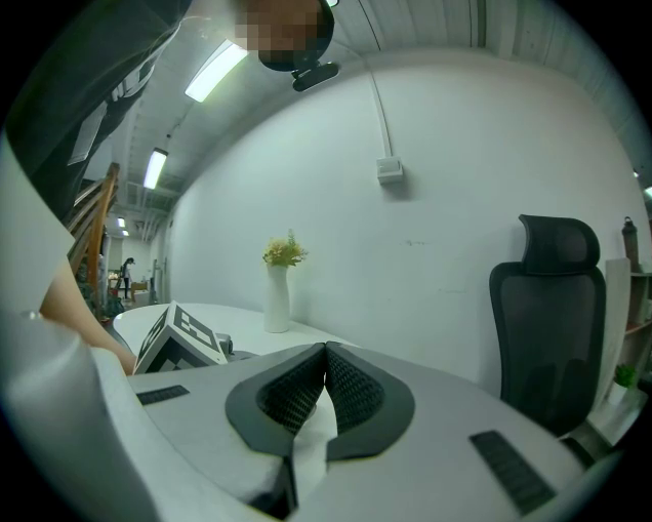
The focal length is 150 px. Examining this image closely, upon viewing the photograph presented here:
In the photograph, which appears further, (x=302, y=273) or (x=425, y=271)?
(x=302, y=273)

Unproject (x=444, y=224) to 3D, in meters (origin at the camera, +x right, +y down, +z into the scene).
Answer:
(0.357, -0.113, 0.389)

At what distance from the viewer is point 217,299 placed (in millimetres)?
1023

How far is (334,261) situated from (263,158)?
798 mm

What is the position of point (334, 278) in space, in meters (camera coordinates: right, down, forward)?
(0.032, 0.065, 0.561)

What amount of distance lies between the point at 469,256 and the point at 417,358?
354 millimetres

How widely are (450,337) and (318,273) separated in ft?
1.668

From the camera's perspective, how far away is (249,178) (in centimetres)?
86.7

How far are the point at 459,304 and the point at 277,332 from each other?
615 mm

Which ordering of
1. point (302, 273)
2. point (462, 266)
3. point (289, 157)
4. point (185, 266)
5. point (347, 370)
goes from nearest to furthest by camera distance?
point (347, 370) < point (462, 266) < point (302, 273) < point (289, 157) < point (185, 266)

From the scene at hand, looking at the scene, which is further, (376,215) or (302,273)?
(302,273)

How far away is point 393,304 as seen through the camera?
0.457 m

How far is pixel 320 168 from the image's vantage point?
61.0cm

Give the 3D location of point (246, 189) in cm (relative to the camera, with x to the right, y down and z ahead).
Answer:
(-51.1, -46.3, 87.3)

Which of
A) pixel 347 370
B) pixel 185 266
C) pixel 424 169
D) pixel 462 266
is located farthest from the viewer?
pixel 185 266

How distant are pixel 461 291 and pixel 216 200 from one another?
1.641 meters

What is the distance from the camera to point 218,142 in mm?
1281

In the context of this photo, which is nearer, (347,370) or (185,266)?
(347,370)

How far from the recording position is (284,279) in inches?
21.10

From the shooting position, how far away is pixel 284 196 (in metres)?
0.703

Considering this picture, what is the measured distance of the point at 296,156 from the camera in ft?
2.232

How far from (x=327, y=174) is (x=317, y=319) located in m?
0.595

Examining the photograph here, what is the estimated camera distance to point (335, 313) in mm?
552
